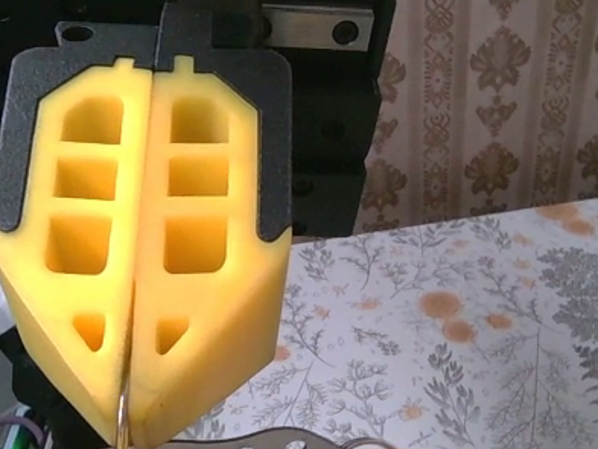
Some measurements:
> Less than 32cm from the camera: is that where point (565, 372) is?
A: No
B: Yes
A
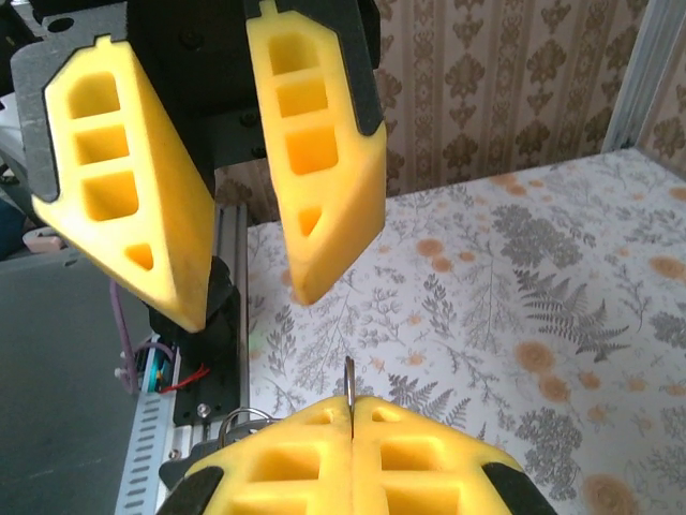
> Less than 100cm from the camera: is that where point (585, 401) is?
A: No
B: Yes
B
